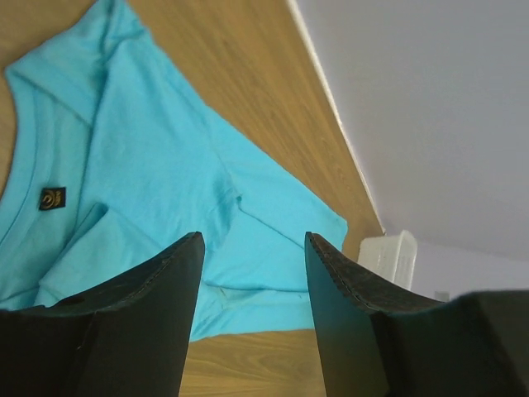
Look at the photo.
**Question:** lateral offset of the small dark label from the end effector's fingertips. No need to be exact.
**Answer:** 15 centimetres to the left or so.

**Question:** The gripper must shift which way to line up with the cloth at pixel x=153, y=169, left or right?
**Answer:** The cloth? left.

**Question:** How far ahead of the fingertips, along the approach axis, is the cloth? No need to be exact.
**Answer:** 13 centimetres ahead.

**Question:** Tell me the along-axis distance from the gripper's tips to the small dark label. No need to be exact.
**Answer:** Still 7 centimetres.

